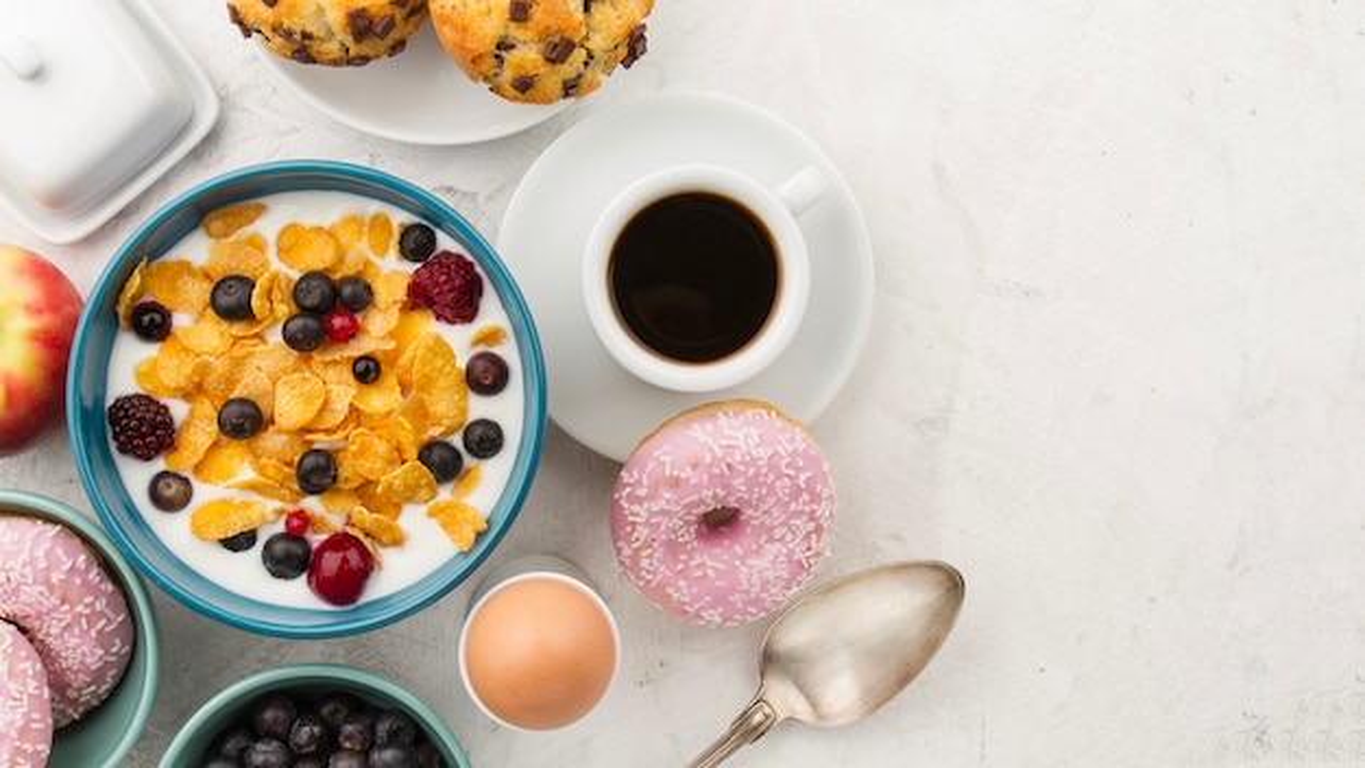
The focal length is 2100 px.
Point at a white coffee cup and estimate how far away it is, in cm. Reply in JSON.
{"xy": [701, 273], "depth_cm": 67.9}
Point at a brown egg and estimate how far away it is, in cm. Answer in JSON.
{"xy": [539, 653], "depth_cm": 61.5}
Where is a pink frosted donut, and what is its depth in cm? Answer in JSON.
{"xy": [722, 511], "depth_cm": 68.6}
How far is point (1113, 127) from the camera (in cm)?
72.2
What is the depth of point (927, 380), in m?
0.718
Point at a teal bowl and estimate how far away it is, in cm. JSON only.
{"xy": [97, 400], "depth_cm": 63.3}
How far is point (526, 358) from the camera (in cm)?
63.9
